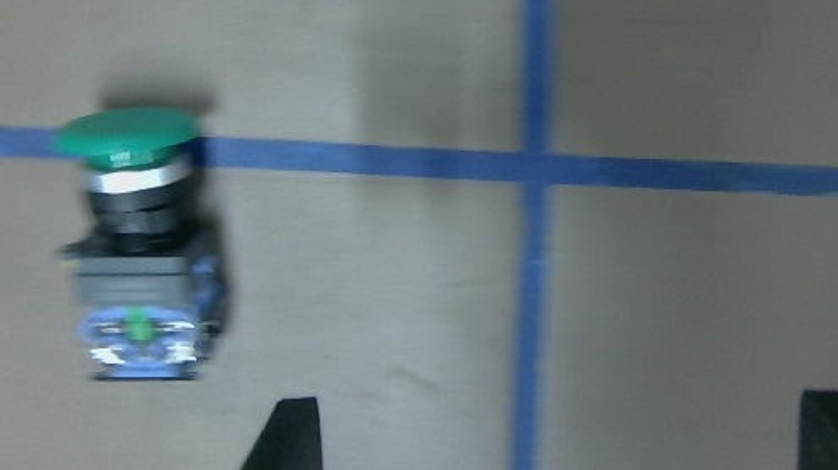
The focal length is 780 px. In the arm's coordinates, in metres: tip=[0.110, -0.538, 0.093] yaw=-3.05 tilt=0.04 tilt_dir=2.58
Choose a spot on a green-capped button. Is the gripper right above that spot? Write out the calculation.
Green-capped button: at (117, 137)
Going straight down, the gripper lands at: (521, 261)
Offset right in the image: about -0.113 m
Offset up in the image: about 0.050 m
Image right, in the arm's axes = (cos(yaw), sin(yaw)) = (cos(-3.05), sin(-3.05)) = (-0.996, -0.091)
Image up, in the arm's axes = (-sin(yaw), cos(yaw)) = (0.091, -0.996)
Move = offset right * image right + offset up * image up = -0.113 * (-0.996, -0.091) + 0.050 * (0.091, -0.996) = (0.117, -0.040) m
Target = tip + move = (0.110, -0.538) + (0.117, -0.040) = (0.227, -0.578) m
Length of the move = sqrt(0.117^2 + (-0.040)^2) = 0.124 m
Lined up (within 0.02 m)? 0.124 >= 0.02, so no
